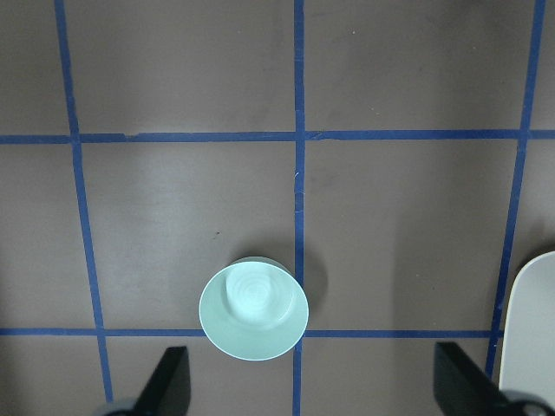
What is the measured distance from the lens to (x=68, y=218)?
0.46 m

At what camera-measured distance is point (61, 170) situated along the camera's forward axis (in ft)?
1.47

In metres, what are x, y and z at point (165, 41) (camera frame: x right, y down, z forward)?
(-0.120, -0.168, 0.409)

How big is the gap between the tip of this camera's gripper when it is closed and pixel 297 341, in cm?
30.0

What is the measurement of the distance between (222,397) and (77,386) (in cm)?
18.9

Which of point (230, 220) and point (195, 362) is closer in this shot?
point (230, 220)

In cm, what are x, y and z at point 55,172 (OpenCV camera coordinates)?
(-25.5, -3.6, 44.7)

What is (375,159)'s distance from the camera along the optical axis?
434mm

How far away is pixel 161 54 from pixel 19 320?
0.37 metres

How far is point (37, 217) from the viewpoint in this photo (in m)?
0.46

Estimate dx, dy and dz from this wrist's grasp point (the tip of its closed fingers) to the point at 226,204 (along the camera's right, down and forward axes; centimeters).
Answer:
(-7.4, -6.0, 29.2)

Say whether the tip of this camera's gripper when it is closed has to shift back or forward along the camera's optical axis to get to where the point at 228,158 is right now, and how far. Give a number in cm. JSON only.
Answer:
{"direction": "forward", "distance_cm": 27.9}

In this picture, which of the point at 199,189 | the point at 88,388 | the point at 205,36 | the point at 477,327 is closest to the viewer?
the point at 205,36

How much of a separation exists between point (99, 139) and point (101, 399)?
0.34 meters

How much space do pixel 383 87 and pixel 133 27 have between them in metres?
0.26

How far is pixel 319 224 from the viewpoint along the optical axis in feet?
1.49

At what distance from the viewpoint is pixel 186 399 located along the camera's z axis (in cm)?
14.2

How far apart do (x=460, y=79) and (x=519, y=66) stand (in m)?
0.06

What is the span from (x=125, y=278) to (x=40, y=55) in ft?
0.85

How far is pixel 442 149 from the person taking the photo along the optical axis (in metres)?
0.43

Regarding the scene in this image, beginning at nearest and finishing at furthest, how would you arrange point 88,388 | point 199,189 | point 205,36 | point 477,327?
point 205,36
point 199,189
point 477,327
point 88,388

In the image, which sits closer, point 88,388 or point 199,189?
point 199,189

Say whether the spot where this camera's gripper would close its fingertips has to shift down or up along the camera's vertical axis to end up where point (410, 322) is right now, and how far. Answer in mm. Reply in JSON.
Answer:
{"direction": "down", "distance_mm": 82}

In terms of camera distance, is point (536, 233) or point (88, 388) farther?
point (88, 388)

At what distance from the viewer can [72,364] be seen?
1.673 ft

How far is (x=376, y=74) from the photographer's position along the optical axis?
0.41 m

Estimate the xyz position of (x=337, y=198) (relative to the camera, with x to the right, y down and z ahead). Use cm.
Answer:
(6.1, -0.8, 44.6)
